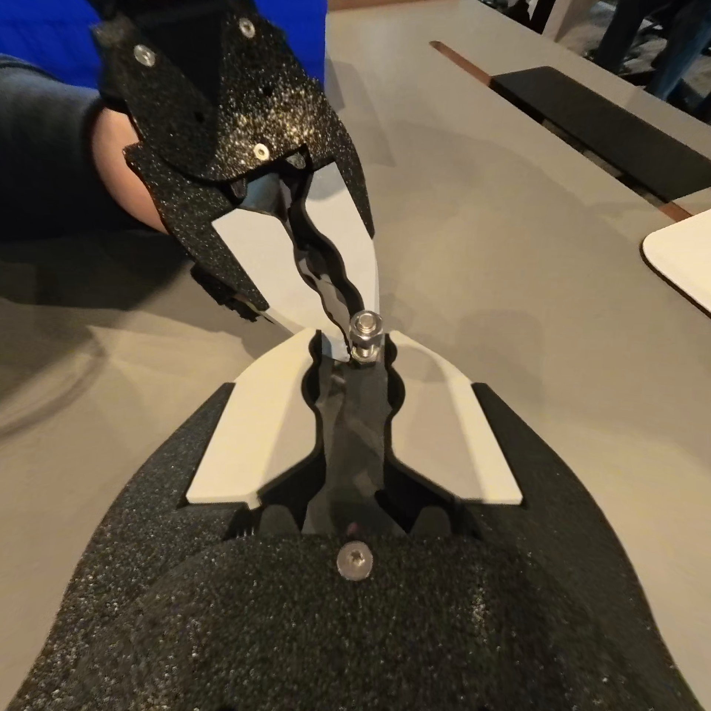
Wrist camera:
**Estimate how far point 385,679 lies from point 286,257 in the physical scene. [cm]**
13.3 centimeters

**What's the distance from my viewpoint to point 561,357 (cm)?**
18.2 centimeters

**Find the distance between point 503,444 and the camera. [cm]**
7.3 centimeters

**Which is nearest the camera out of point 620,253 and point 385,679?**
point 385,679

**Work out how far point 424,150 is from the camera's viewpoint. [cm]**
28.4 centimeters

